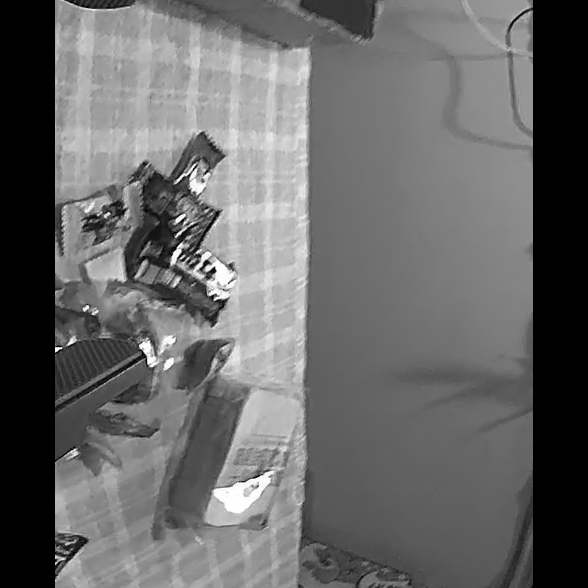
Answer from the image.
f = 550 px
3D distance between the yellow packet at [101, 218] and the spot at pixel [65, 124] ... 0.050 meters.
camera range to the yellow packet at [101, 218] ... 0.259 meters.
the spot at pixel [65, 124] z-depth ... 0.239 meters.
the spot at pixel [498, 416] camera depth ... 0.812 meters.
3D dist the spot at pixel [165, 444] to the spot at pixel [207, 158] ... 0.182 meters.
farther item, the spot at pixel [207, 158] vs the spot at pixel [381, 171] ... The spot at pixel [381, 171].
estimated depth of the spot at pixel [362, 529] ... 1.009 meters.
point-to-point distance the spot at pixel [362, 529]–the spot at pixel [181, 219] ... 0.904 meters.
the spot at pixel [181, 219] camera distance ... 0.286 meters.
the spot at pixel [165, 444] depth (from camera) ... 0.339 meters.
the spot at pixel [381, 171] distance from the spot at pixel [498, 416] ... 0.428 meters.
